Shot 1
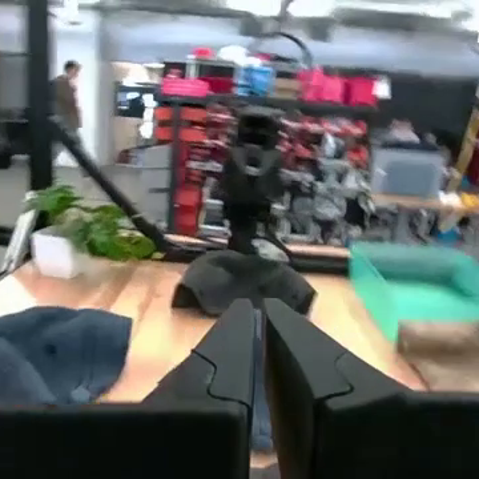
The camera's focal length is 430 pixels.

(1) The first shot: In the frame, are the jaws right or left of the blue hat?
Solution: Right
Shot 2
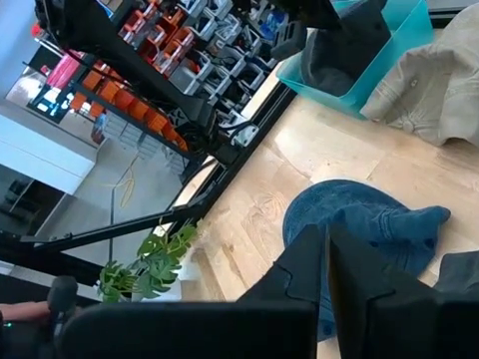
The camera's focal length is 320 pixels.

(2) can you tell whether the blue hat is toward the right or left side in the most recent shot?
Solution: Right
